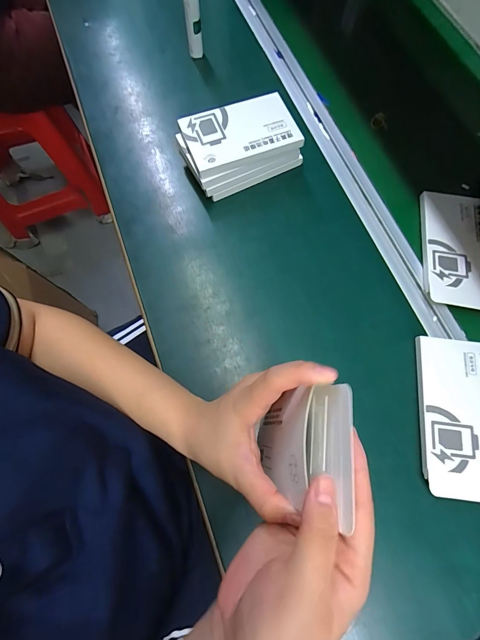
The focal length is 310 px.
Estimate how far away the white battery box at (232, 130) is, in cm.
37.9
